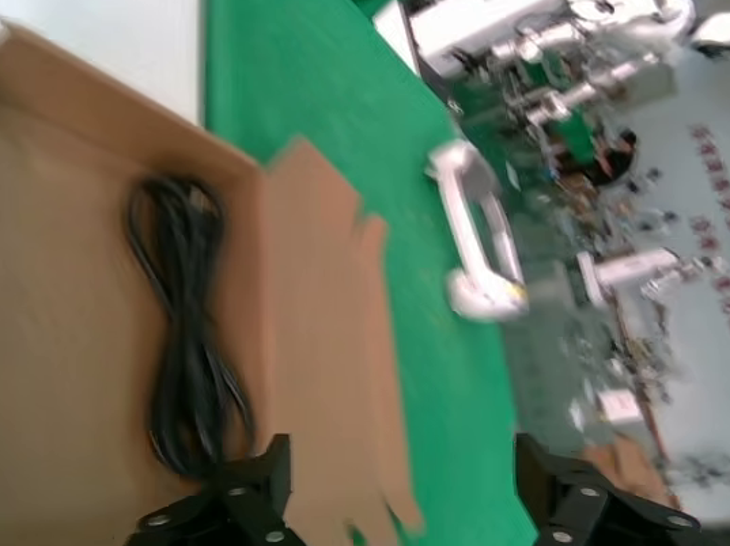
what is distance of the box floor at pixel (36, 270) to the camera
Answer:
28 cm from the camera.
Distance from the box floor at pixel (36, 270) to the spot at pixel (575, 152)?
Answer:
Around 625 cm.
If I'm looking through this camera, how far away is the spot at pixel (490, 480)?
Answer:
It's roughly 66 cm from the lens.
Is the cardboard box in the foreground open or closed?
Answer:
The cardboard box is open.
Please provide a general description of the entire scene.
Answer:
An open cardboard box holding a bundled black cable rests on a green surface, with a white, handle-shaped object standing nearby. Two black gripper fingers are visible along the lower edge of the image. The background is a blurred, cluttered room containing various pieces of equipment and what appears to be a person.
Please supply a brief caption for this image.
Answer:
Robot gripper above a boxed black cable
